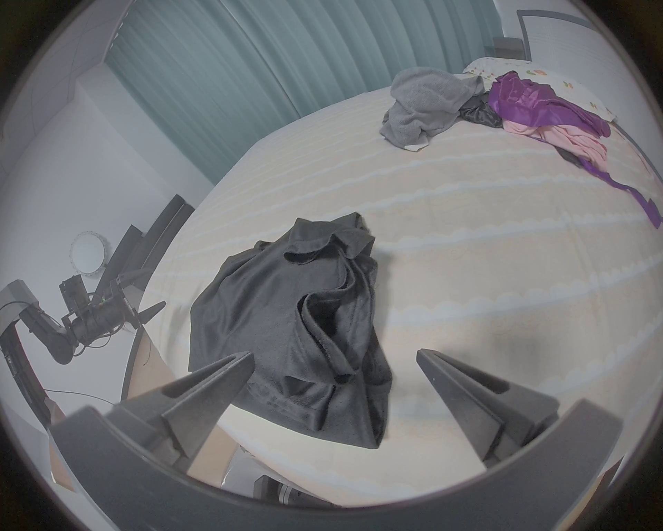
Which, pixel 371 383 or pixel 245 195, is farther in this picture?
pixel 245 195

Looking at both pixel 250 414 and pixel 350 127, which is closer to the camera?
pixel 250 414

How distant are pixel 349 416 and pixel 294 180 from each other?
435 millimetres

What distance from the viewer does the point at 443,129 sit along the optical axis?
271 millimetres

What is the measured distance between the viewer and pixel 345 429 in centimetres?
11.1

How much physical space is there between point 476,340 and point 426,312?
4.8cm

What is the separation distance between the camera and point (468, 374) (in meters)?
0.056

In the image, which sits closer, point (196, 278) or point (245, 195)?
point (196, 278)

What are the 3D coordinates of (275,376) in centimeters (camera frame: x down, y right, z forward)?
(10.7, -5.4, 15.1)

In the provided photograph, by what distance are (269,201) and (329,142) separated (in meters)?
0.249

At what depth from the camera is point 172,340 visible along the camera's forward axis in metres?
0.293

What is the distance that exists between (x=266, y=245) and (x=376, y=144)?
1.003ft

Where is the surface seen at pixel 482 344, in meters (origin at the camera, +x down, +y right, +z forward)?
(0.061, 0.118, 0.107)

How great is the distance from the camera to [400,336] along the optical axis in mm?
142

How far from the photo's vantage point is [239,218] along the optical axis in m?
0.427

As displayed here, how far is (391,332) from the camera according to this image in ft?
0.483

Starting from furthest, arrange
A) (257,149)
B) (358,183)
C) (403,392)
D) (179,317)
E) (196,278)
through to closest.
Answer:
(257,149) → (196,278) → (179,317) → (358,183) → (403,392)

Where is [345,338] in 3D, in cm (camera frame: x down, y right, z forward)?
(6.1, 1.2, 14.3)

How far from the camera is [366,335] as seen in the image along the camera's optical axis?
139 mm

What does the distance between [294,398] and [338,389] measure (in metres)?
0.043

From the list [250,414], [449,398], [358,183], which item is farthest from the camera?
[358,183]

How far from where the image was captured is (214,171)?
189.7 cm

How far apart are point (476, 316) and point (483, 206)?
5.16 inches
